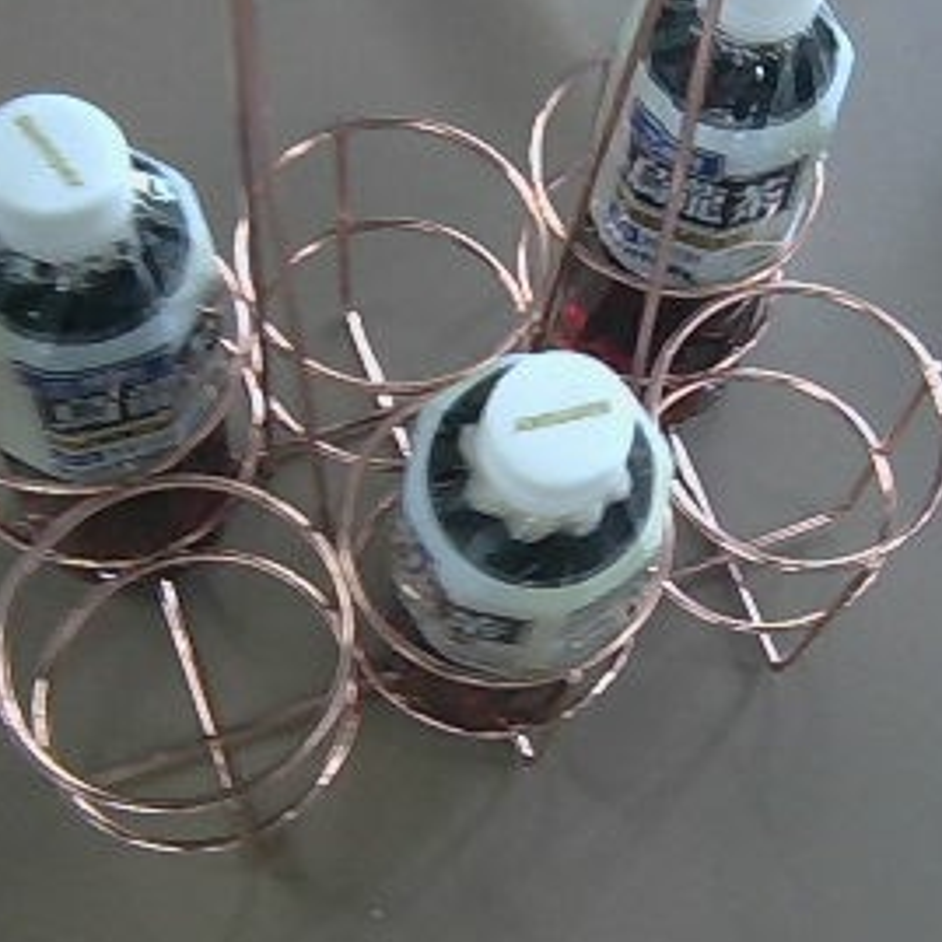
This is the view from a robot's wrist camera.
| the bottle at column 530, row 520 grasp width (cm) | 7 |
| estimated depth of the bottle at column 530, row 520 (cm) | 40 |
